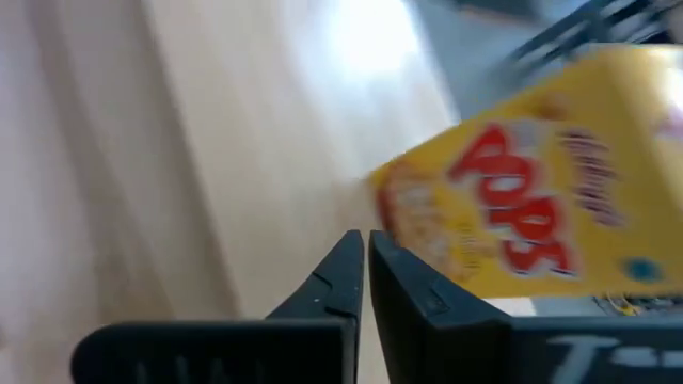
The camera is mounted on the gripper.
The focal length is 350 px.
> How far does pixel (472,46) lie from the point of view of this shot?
~221.4cm
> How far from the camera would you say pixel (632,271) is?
~11.5cm
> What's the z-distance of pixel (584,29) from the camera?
~216.6cm
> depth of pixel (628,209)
~11.3cm
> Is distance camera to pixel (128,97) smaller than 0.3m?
yep
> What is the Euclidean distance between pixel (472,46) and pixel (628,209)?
~241.5cm
